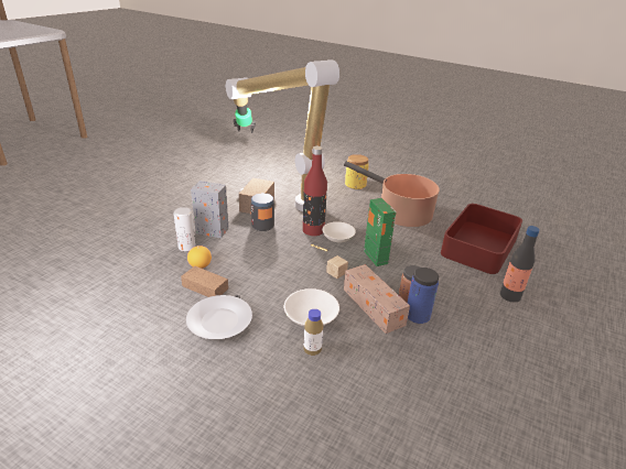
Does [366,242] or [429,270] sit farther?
[366,242]

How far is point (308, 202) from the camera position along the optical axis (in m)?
1.54

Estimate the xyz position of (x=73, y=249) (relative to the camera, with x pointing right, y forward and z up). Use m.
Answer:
(-0.740, 1.476, -0.046)

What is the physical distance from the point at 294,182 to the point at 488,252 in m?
0.84

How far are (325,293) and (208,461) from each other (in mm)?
531

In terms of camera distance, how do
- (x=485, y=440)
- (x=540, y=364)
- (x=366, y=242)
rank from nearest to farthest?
(x=485, y=440)
(x=540, y=364)
(x=366, y=242)

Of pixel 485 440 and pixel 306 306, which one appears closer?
pixel 485 440

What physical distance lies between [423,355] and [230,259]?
0.65 m

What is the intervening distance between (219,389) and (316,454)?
263 mm

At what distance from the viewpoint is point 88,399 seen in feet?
3.33

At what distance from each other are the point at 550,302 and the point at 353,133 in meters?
1.39

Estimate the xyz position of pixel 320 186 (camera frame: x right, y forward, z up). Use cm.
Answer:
(2.3, 150.1, 15.2)

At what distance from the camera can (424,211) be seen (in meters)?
1.65

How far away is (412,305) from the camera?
4.028 feet

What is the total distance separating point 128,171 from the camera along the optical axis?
6.414 feet

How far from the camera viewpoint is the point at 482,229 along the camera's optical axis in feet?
5.50

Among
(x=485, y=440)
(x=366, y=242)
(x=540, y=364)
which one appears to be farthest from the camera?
(x=366, y=242)

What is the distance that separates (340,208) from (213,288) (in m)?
0.66

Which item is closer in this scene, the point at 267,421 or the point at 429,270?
the point at 267,421

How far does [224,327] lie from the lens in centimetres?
120.8

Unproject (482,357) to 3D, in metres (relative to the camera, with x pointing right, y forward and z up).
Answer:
(0.420, 1.160, -0.305)

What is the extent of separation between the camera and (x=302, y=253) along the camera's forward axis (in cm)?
150.7

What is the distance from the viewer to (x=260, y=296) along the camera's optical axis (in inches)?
52.03
